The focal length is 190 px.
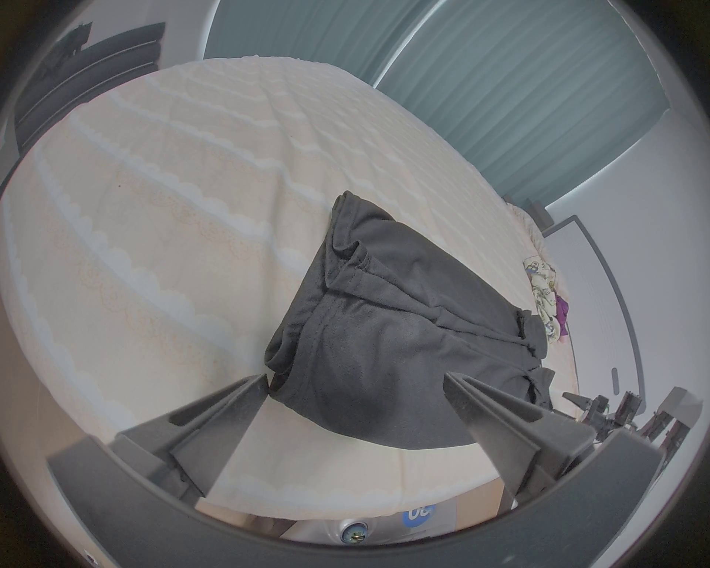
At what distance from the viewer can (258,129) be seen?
0.617 feet

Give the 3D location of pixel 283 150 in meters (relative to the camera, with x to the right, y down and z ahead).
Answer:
(-0.084, -0.157, 0.190)

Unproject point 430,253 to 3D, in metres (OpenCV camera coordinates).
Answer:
(0.094, -0.038, 0.229)

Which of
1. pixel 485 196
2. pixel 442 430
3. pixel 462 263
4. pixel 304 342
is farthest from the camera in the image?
pixel 485 196

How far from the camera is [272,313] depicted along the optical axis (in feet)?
0.397

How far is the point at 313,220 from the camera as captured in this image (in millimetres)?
171

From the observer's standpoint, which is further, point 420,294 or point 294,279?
point 420,294

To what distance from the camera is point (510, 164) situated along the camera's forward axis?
1171 millimetres

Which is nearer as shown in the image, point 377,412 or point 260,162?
point 377,412

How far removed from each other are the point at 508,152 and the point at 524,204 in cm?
63.0

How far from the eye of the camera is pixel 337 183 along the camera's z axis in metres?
0.211

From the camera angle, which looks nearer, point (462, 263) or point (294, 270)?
point (294, 270)

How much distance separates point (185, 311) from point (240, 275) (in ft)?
0.141

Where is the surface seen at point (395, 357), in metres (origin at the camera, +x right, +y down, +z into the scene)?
(0.032, 0.057, 0.141)

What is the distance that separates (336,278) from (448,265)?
0.574ft

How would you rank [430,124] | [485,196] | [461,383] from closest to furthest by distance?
1. [461,383]
2. [485,196]
3. [430,124]

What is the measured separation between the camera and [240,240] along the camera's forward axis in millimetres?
129

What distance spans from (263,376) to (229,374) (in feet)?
0.083

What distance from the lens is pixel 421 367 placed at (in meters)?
0.150

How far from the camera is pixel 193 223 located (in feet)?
0.371

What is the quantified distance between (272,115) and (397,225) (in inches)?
9.80

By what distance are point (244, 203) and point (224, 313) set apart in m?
0.095

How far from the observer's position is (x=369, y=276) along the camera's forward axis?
0.154 metres
